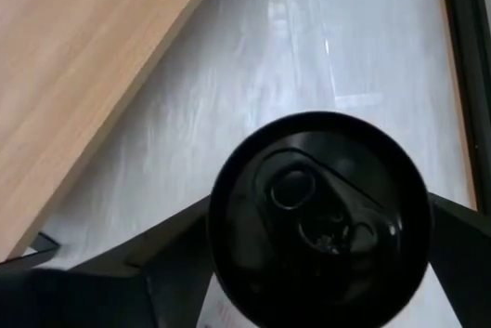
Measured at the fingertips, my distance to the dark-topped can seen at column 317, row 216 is 2.0 cm.
